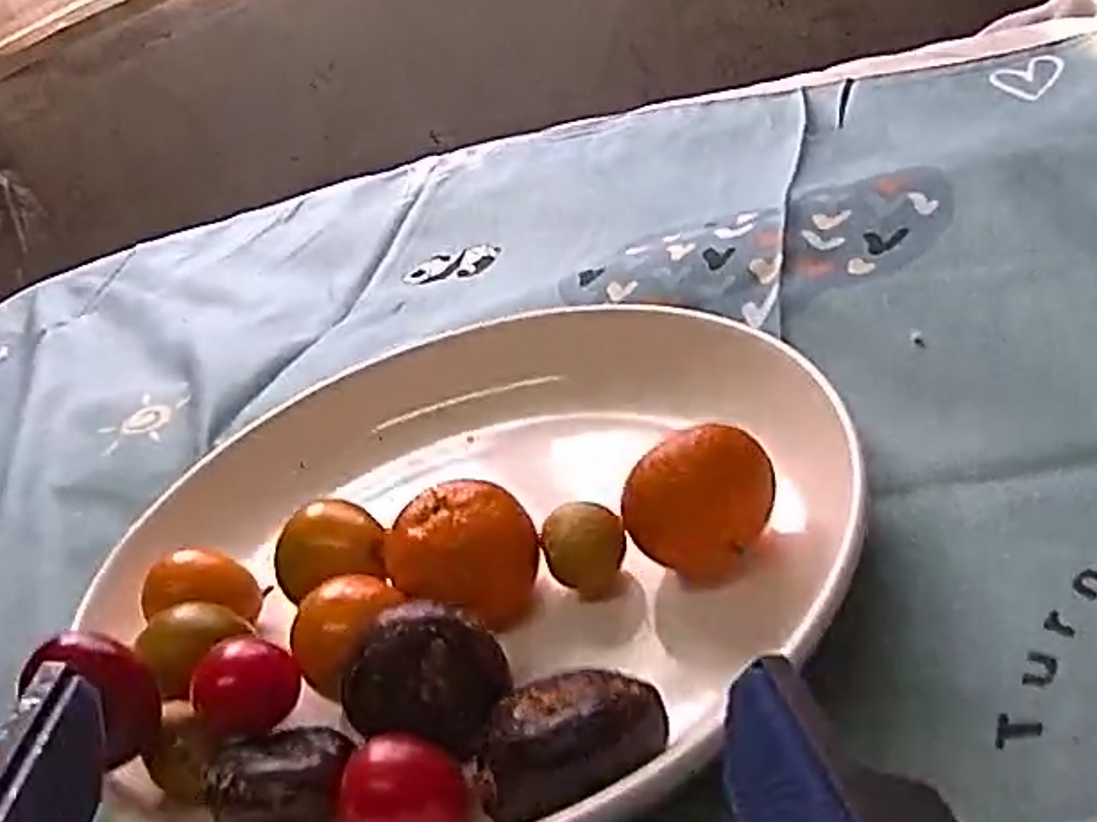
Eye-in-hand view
The width of the orange at (700, 491) is 40 mm.
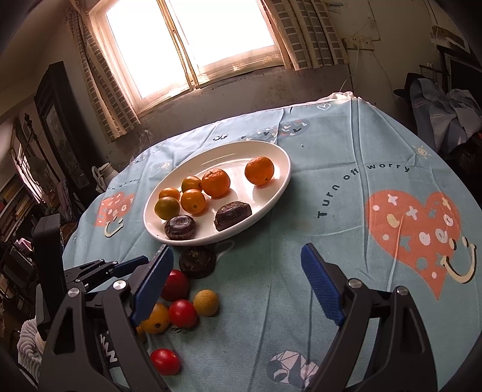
The width of the big orange-yellow fruit at (260, 169) is 44 mm.
